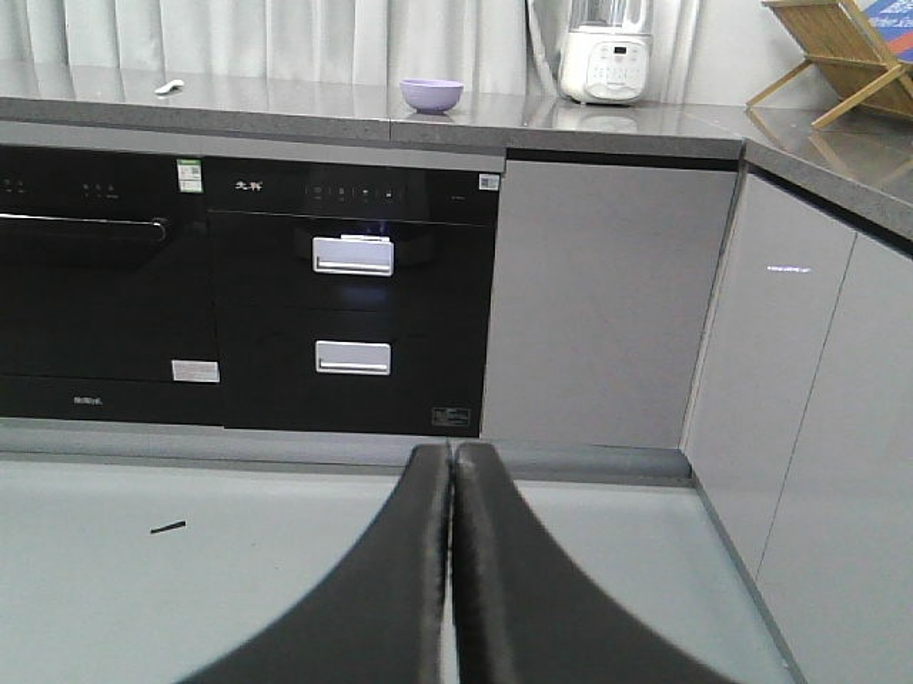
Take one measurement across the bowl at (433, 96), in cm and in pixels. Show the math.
True span ≈ 11.7 cm
Edges: (402, 95), (460, 98)
Span in the image = √((460 - 402)² + (98 - 95)²) = 58 px
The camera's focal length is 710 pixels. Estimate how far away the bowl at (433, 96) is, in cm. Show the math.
Distance from the camera = focal length · true span / span in the image = 710 · 11.7 / 58 = 143.2 cm
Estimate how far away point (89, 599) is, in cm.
127.0
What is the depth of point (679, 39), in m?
1.852
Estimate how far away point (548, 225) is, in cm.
142.9
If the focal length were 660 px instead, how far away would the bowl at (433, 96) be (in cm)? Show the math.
Distance from the camera = focal length · true span / span in the image = 660 · 11.7 / 58 = 133.1 cm
